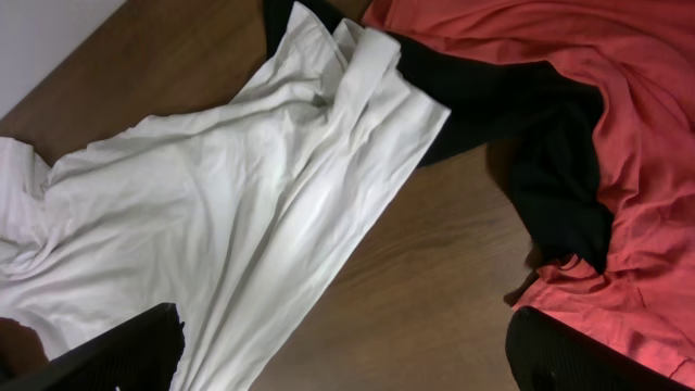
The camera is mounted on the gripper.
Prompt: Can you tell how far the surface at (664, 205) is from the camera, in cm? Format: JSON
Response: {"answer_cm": 28}

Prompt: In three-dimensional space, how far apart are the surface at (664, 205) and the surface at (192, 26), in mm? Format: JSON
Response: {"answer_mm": 488}

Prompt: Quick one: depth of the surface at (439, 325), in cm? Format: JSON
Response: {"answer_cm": 38}

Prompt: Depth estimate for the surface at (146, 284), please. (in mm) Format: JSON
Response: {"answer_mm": 466}

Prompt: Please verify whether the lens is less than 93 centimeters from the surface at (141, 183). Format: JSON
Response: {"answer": true}

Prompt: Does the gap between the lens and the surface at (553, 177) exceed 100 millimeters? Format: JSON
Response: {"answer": true}

